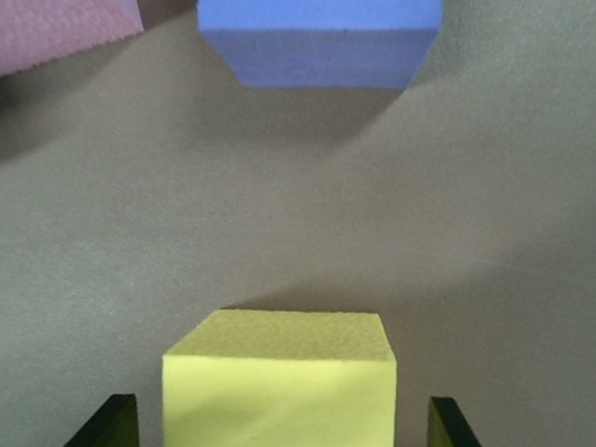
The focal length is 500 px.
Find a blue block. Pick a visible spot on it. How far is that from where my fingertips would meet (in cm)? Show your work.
Where the fingertips would meet: pixel (282, 425), depth ~ 16.4 cm
Blue block: pixel (307, 5), depth ~ 11.9 cm
Forward = object depth - fingertip depth = 11.9 - 16.4 = -4.5 cm
Right of the fingertips ~ 0.9 cm
Down from the fingertips ~ -11.8 cm
Straight-line distance = sqrt(forward**2 + right**2 + down**2) = sqrt((-4.5)**2 + 0.9**2 + (-11.8)**2) = 12.7 cm
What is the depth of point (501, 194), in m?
0.18
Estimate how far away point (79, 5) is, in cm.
15.5
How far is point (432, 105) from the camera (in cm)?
17.8
